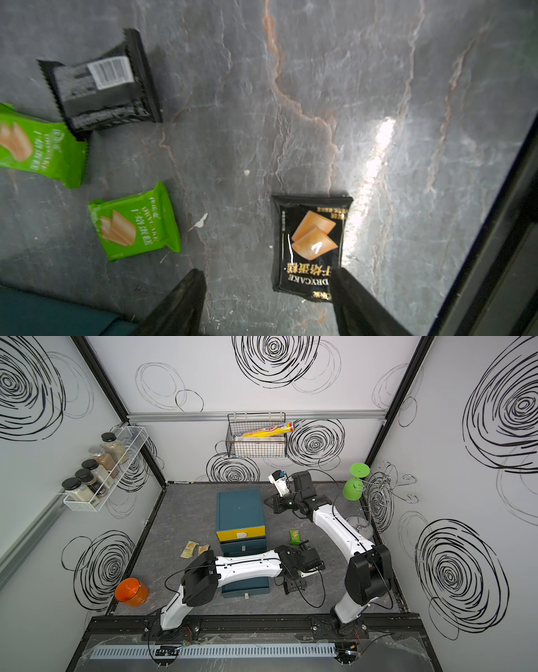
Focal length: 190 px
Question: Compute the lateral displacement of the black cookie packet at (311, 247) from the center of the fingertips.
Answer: Right 3.0 centimetres

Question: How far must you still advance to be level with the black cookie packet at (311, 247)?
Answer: 2.9 centimetres

